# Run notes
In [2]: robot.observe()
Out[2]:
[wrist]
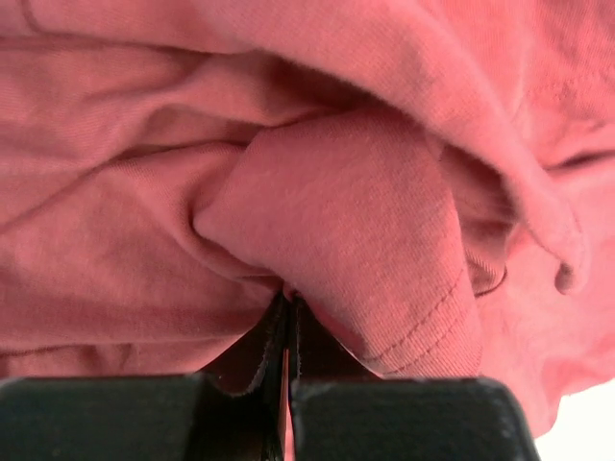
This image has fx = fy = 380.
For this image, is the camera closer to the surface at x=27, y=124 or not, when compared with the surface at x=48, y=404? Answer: No
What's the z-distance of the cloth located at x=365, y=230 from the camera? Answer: The camera is 4.2 inches from the cloth located at x=365, y=230.
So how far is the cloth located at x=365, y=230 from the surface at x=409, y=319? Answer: It comes to 1.1 inches.
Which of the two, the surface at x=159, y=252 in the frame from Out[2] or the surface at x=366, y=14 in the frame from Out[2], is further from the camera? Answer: The surface at x=159, y=252 in the frame from Out[2] is the farther one.
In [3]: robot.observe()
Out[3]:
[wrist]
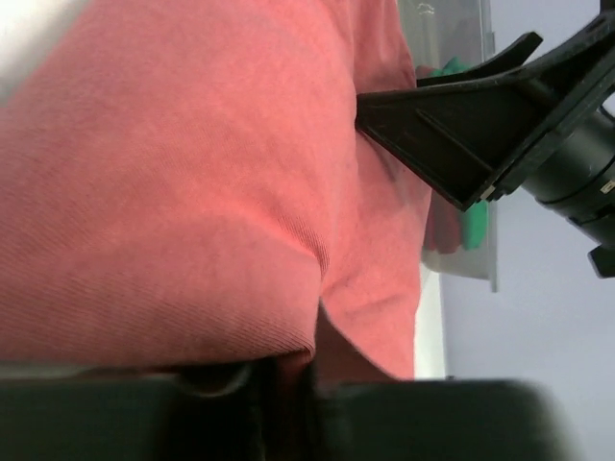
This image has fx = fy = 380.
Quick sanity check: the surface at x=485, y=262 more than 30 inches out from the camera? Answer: No
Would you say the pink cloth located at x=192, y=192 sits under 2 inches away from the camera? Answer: No
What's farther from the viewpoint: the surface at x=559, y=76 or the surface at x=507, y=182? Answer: The farther one is the surface at x=507, y=182.
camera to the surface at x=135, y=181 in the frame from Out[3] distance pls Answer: 3.1 inches.
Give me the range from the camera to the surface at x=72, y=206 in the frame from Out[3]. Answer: About 2.8 inches.
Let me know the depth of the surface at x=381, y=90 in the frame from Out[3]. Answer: The depth is 8.1 inches.
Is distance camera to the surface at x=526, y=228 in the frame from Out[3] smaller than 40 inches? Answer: Yes
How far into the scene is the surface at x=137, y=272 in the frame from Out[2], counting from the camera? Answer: The camera is 4.8 inches from the surface at x=137, y=272 in the frame from Out[2].
